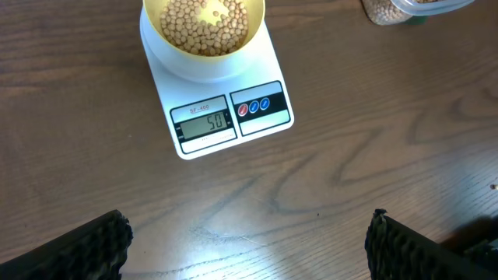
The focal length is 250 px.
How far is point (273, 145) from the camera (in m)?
0.34
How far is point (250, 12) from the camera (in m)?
0.29
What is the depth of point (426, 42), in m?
0.40
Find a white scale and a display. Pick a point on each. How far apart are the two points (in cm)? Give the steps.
White scale: at (227, 108), depth ~ 30.7 cm
Display: at (212, 123), depth ~ 30.3 cm
Offset in the image plane ~ 2.6 cm
Depth offset = 30.7 - 30.3 = 0.4 cm
Straight-line distance = sqrt(offset in the image plane**2 + depth offset**2) = sqrt(2.6**2 + 0.4**2) = 2.6 cm
